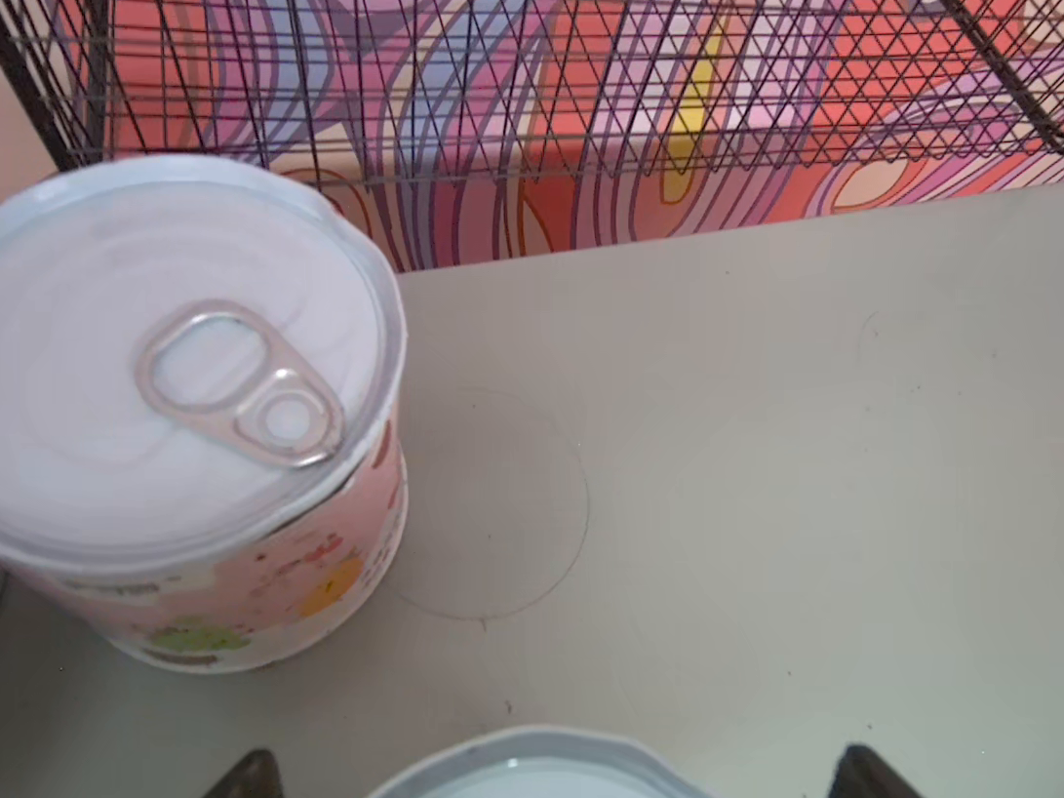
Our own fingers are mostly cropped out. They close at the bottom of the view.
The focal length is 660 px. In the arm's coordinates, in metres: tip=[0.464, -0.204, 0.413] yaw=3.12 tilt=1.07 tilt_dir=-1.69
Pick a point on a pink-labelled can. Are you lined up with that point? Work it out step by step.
Pink-labelled can: pixel (141, 371)
Going straight down, the gripper lands at: (550, 796)
Error right in the image ≈ -0.068 m
Error up in the image ≈ 0.053 m
Image right, in the arm's axes = (cos(yaw), sin(yaw)) = (cos(3.12), sin(3.12)) = (-1.000, 0.022)
Image up, in the arm's axes = (-sin(yaw), cos(yaw)) = (-0.022, -1.000)
Move = error right × image right + error up × image up = -0.068 × (-1.000, 0.022) + 0.053 × (-0.022, -1.000) = (0.067, -0.054) m
Target = tip + move = (0.464, -0.204) + (0.067, -0.054) = (0.531, -0.258) m
Length of the move = √(0.067² + (-0.054)²) = 0.086 m
Lined up (within 0.02 m)? 0.086 ≥ 0.02, so no
